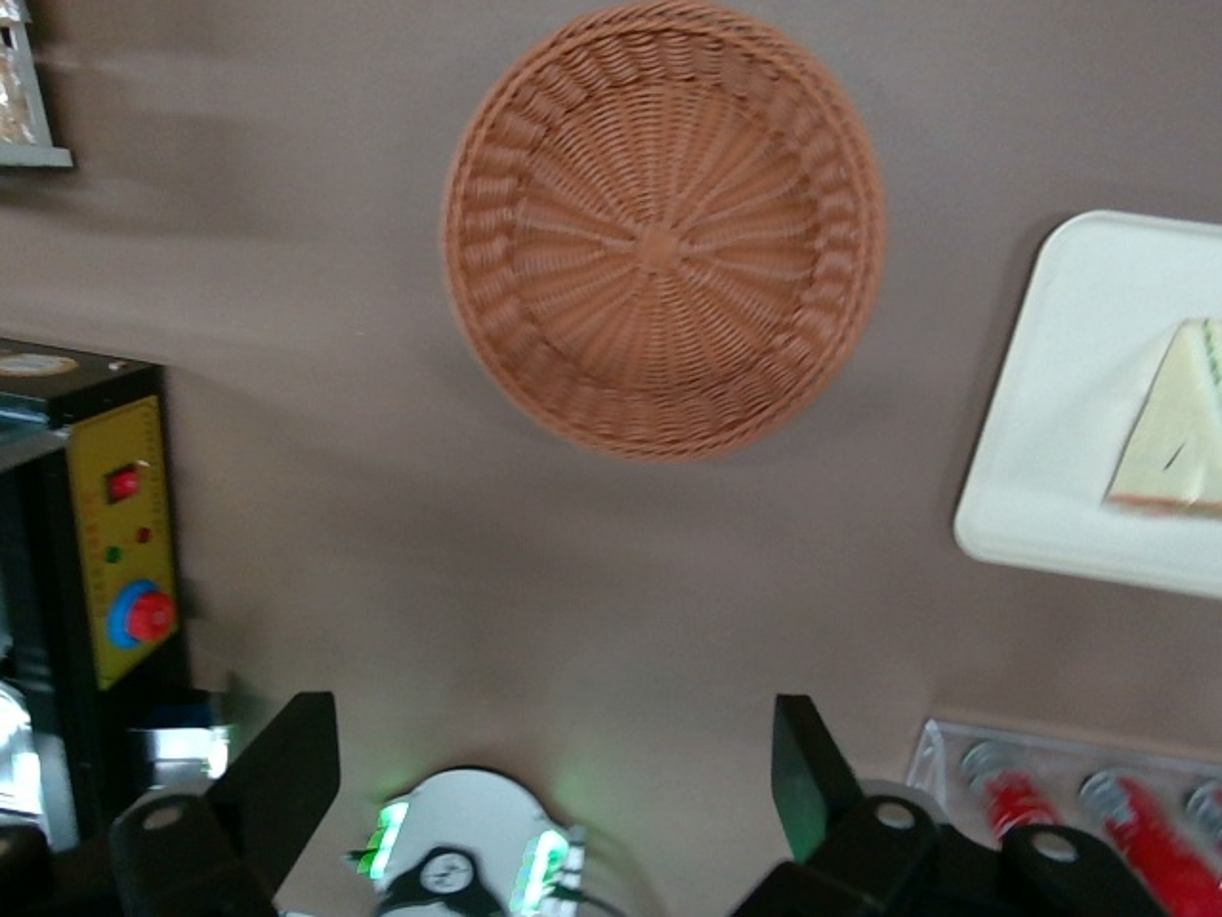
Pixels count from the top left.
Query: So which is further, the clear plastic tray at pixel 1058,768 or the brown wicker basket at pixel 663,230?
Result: the clear plastic tray
